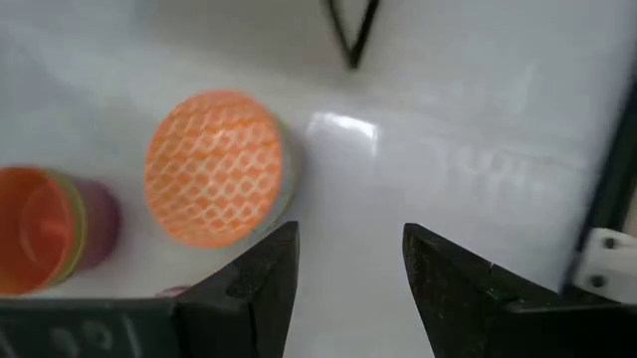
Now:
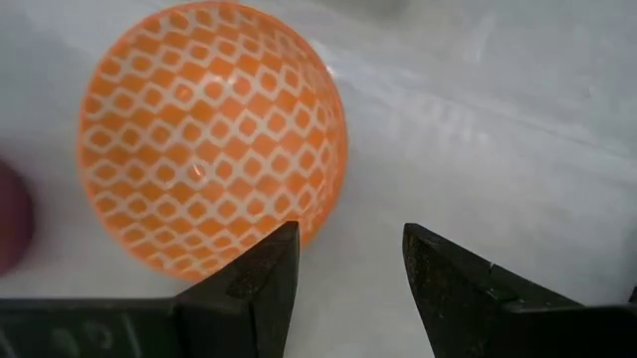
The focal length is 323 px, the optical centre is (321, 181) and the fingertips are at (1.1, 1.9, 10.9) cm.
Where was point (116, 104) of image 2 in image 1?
[166, 149]
